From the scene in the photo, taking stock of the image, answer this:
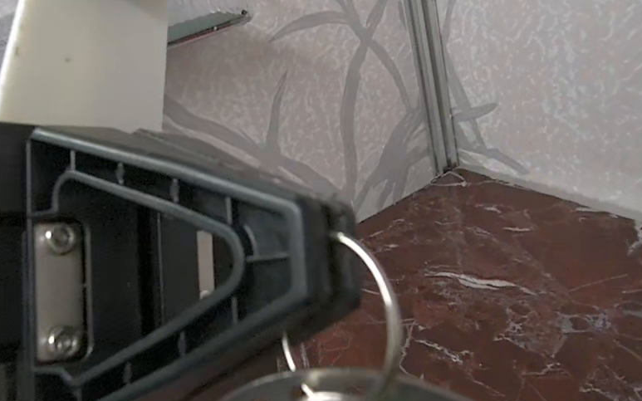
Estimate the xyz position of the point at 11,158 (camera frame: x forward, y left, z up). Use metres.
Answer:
(0.117, 0.070, 0.009)

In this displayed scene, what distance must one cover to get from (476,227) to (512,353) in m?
0.226

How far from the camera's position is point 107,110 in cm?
15.1

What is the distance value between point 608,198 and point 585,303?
22.2cm

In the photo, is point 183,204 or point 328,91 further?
point 328,91

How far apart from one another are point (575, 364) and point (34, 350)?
516mm

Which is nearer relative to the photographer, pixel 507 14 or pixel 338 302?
pixel 338 302

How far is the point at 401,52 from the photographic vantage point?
2.962 ft

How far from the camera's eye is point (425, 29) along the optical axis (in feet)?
2.916

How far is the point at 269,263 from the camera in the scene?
0.277ft

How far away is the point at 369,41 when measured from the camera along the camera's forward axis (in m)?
0.869

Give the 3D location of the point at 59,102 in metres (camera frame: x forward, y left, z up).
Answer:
(0.142, 0.071, 0.025)

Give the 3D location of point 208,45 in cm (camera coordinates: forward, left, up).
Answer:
(74.1, 15.5, 19.5)

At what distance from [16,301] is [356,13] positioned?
0.787 m

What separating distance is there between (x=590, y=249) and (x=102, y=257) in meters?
0.654

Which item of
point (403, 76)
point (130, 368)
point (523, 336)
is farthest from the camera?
point (403, 76)

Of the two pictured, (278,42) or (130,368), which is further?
(278,42)

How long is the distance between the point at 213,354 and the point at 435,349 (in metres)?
0.528

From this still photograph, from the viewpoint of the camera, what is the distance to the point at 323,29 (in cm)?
82.5

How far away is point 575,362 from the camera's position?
1.759 feet

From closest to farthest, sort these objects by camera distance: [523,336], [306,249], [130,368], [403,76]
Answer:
1. [306,249]
2. [130,368]
3. [523,336]
4. [403,76]

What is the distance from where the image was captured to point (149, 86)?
157 millimetres

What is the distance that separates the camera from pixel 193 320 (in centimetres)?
9.2
